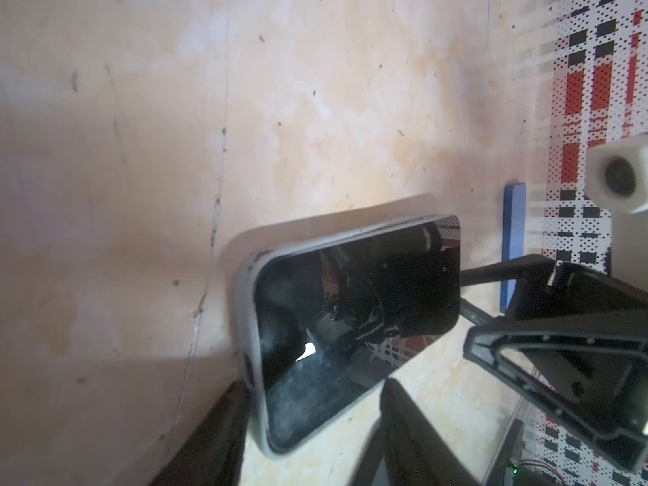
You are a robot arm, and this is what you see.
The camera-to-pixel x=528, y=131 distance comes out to 37.7 cm.
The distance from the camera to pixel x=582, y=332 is 12.6 cm.
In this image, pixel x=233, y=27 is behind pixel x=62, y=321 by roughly 2.3 cm.
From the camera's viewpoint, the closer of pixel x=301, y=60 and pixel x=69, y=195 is pixel x=69, y=195.
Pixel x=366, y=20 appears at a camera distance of 13.0 cm.
